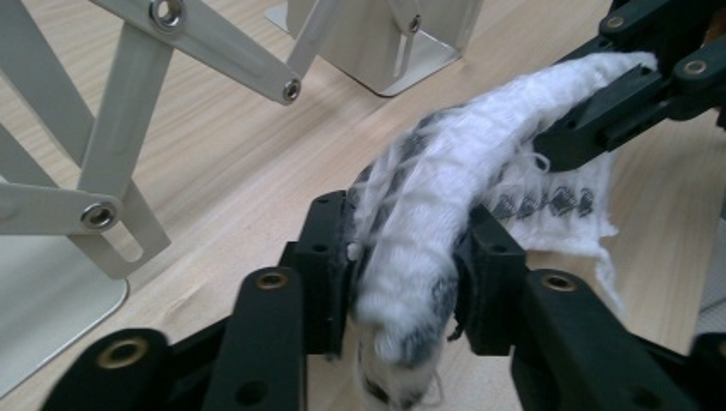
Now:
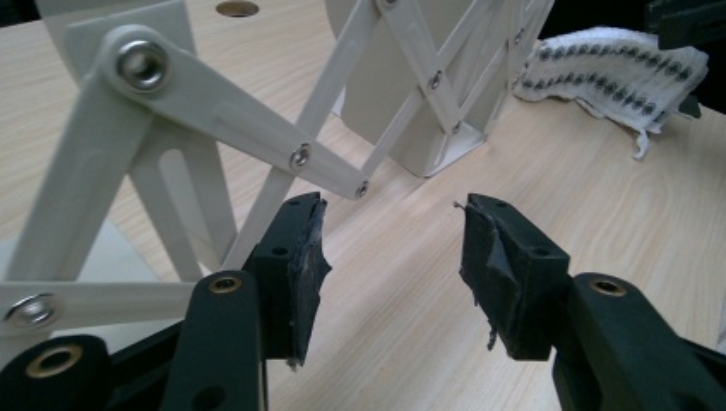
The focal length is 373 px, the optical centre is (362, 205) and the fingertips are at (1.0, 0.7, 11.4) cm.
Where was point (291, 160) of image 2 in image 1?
[152, 14]
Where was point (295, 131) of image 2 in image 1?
out of view
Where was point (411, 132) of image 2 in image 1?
[361, 32]
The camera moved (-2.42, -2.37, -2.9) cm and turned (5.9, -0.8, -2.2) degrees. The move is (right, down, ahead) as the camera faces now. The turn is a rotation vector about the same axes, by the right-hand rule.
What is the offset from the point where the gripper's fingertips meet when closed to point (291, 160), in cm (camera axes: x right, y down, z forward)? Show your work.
In image 1: (152, 14)
Lens distortion: small
Corrected for the turn = (152, 14) rotated by (-5.9, 0.8, 2.2) degrees = (175, 54)
Parallax in x = 175 − 291 = -116 px
Pixels from centre = 175 − 362 = -187 px
Depth = (focal length × move right − pixels from centre × move ahead) ÷ parallax = (373 × (-2.42) − (-187) × (-2.9)) ÷ (-116) = (-902.66 − 542.3) ÷ (-116) = -1444.96 ÷ (-116) = 12.5 cm
Right of the camera = (x − centre x) × depth ÷ focal length = (291 − 362) × 12.5 ÷ 373 = -2.4 cm
Down from the camera = (y − centre y) × depth ÷ focal length = (160 − 205) × 12.5 ÷ 373 = -1.5 cm
Offset = (right, down, depth) − fingertips = (-2.4, -1.5, 12.5) − (1.0, 0.7, 11.4) = (-3.4, -2.2, 1.1) cm
Between the fingers? no
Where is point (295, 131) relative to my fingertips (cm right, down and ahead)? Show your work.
In image 1: out of view, so can't triangulate
Depth ≈ 11.7 cm
Right of the camera = (x − centre x) × depth ÷ focal length = (295 − 362) × 11.7 ÷ 373 = -2.1 cm
Down from the camera = (y − centre y) × depth ÷ focal length = (131 − 205) × 11.7 ÷ 373 = -2.3 cm
Offset = (right, down, depth) − fingertips = (-2.1, -2.3, 11.7) − (1.0, 0.7, 11.4) = (-3.1, -3.0, 0.3) cm
Between the fingers? no
